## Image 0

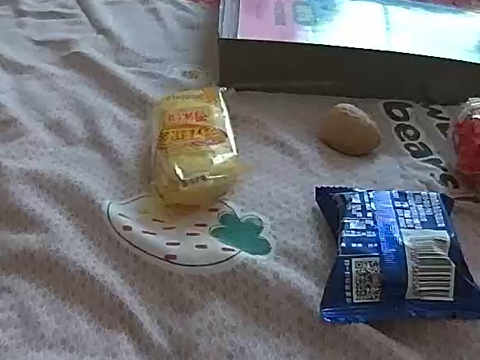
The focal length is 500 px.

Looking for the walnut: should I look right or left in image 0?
right
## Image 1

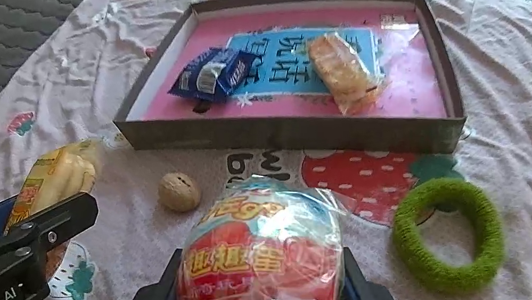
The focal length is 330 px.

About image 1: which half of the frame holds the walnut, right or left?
left
